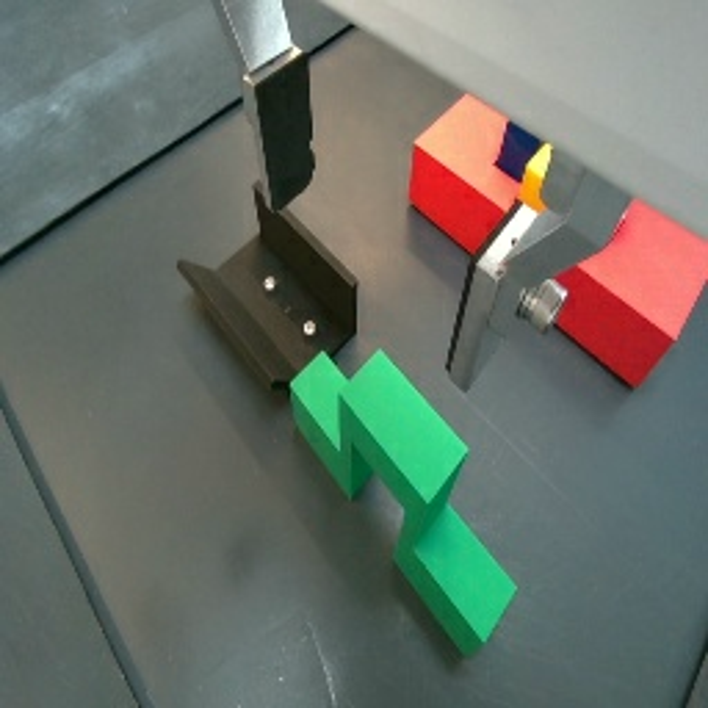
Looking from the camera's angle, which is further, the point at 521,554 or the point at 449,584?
the point at 521,554

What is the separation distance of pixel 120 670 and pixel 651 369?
40.8 centimetres

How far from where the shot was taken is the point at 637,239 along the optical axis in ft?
1.07

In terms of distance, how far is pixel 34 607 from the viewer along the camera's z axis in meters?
0.25

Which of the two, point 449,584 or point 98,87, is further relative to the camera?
point 98,87

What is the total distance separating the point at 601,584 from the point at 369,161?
345 millimetres

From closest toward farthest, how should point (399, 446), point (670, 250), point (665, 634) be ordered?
point (399, 446)
point (665, 634)
point (670, 250)

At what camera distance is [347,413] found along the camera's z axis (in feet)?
0.74

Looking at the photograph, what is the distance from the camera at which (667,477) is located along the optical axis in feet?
1.00

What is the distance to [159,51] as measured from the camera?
1.475 feet

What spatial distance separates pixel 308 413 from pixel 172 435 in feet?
0.37

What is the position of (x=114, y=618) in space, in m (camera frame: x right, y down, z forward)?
(-0.146, 0.125, 0.269)

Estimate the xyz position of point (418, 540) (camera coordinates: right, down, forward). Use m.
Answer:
(0.041, 0.079, 0.242)

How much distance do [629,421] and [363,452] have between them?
22.4cm

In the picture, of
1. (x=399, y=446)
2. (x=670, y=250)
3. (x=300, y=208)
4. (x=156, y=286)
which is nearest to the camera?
(x=399, y=446)

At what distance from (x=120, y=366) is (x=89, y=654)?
0.16 metres

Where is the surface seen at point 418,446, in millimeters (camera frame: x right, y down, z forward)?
(35, 34, 208)

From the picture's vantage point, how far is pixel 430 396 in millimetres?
334

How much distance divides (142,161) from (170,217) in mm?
71

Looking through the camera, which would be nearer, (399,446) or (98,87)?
(399,446)

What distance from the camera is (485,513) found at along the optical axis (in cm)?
29.5

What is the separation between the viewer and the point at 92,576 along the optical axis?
0.28 m

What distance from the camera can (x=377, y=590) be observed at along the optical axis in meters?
0.28
